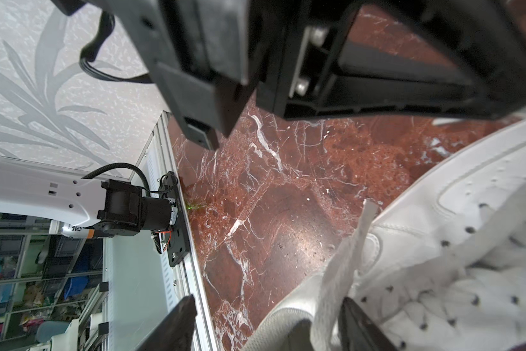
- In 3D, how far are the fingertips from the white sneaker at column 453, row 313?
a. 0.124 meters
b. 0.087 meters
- b
